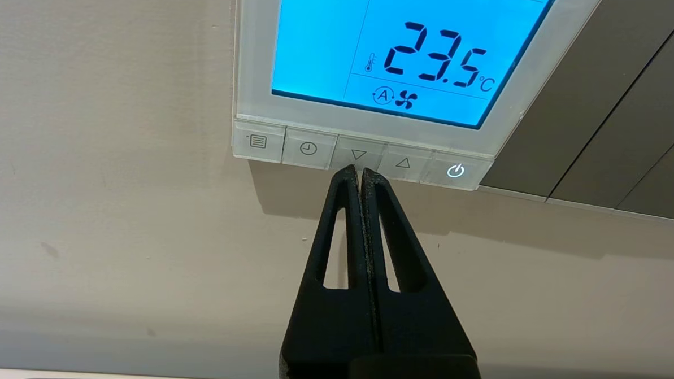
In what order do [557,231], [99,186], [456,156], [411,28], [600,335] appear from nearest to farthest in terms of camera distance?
[411,28], [456,156], [99,186], [557,231], [600,335]

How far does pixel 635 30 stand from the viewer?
3.93 inches

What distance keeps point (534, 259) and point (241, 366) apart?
0.703 feet

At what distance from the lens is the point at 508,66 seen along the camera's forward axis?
101mm

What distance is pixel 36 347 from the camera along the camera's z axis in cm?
24.3

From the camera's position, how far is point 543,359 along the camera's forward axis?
10.91 inches

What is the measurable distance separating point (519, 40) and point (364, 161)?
55 mm

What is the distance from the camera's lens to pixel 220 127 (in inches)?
5.14

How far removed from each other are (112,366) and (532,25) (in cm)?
32.6

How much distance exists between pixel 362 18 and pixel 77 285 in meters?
0.207

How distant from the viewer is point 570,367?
28.8 cm

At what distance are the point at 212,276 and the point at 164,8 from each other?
135 millimetres

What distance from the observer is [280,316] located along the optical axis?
0.736ft

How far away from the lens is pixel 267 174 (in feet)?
0.479

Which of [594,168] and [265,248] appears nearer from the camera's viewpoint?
[594,168]

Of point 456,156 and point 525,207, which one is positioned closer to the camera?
point 456,156

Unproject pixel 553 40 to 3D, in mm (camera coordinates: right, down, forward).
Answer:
(56, -39, 96)

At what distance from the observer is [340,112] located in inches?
4.29

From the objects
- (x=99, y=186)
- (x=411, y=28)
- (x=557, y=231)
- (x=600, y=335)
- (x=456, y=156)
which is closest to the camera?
(x=411, y=28)

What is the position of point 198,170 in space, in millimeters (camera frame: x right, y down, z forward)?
(-55, -7, 144)

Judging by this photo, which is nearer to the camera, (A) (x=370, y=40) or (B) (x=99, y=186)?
(A) (x=370, y=40)

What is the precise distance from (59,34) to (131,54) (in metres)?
0.021

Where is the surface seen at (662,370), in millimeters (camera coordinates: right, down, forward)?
(259, 144, 295)
